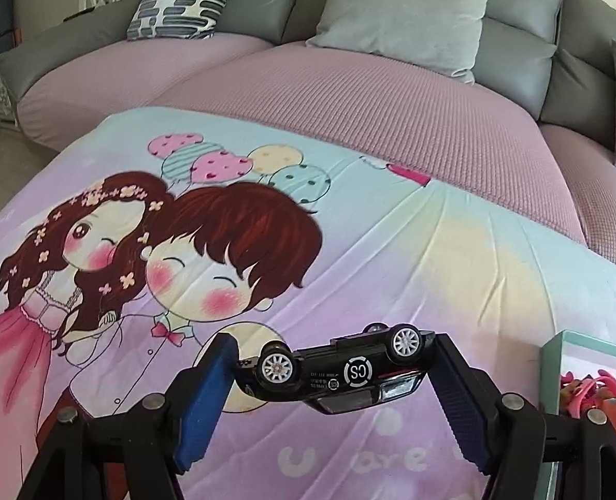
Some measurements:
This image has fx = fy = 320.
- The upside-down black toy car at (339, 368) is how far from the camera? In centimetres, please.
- About 9.7 centimetres.
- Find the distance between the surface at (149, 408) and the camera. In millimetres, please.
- About 68 millimetres.
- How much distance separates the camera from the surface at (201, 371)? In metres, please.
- About 0.085 metres.
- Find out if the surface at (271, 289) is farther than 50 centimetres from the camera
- No.
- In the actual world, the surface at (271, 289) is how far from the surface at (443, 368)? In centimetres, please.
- About 15.5 centimetres.
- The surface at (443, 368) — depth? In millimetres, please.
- About 89 millimetres.
